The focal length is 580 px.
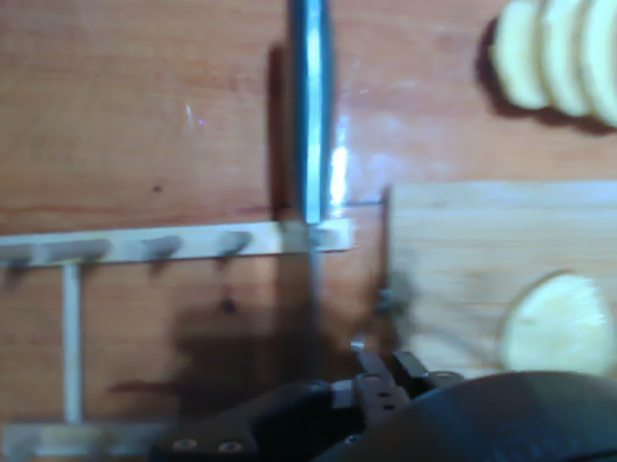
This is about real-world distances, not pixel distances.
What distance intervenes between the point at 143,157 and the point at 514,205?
231 millimetres

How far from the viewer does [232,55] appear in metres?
0.366

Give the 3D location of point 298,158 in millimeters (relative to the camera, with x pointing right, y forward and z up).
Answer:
(-5, 274, 34)

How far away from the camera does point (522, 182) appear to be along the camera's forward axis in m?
0.355

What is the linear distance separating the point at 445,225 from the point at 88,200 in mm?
222

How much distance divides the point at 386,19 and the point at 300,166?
150mm

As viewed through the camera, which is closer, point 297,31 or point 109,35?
point 297,31

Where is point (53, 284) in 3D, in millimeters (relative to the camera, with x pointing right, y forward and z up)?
(-161, 363, -34)

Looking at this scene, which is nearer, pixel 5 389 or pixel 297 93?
pixel 297 93

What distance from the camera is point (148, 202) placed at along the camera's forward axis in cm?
36.4

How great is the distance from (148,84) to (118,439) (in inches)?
8.68

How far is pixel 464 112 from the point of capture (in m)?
0.371

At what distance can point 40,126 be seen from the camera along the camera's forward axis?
0.362m

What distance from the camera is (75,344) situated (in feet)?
1.166

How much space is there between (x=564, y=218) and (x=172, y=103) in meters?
0.251

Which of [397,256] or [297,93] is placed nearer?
[297,93]

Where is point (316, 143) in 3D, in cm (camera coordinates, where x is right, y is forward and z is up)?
(0.4, 27.1, 4.1)

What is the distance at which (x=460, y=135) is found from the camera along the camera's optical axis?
1.218ft

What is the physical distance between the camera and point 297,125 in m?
0.272

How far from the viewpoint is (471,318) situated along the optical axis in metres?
0.355

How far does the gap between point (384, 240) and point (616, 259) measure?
0.451 ft
